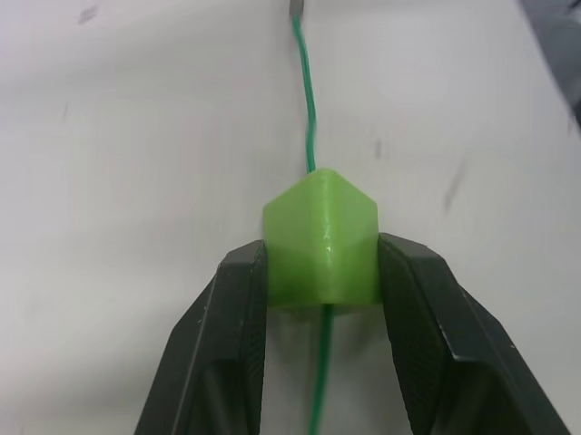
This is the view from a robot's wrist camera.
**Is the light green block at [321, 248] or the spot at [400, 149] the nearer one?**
The light green block at [321, 248].

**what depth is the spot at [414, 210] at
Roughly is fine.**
11 cm.

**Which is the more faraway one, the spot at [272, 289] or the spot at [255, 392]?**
The spot at [272, 289].

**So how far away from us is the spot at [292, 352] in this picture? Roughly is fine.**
9 cm.

